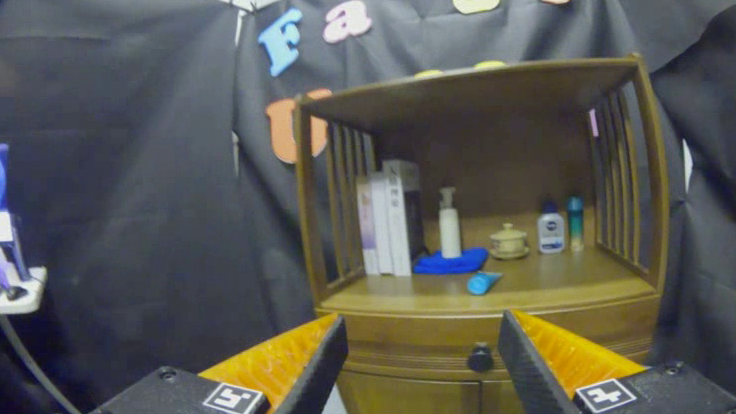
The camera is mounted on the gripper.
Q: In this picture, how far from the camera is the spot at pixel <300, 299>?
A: It's 131.3 cm away.
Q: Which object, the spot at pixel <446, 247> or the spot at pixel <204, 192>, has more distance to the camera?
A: The spot at pixel <204, 192> is more distant.
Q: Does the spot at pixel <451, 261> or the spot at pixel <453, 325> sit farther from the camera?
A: the spot at pixel <451, 261>
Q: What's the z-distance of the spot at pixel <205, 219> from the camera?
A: It's 114.1 cm away.
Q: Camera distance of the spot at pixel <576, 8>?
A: The depth is 84.3 cm.
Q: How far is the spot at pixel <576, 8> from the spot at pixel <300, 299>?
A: 183.2 cm or so.
